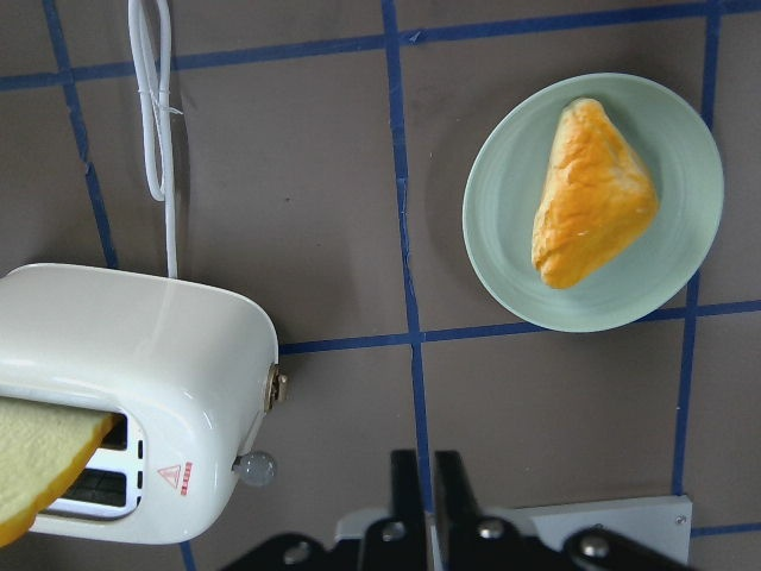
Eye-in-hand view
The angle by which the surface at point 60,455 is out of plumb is 7 degrees.
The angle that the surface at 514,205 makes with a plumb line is 82 degrees.
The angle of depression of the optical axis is 71 degrees.
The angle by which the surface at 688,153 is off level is 24 degrees.
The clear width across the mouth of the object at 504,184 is 18.0 centimetres.
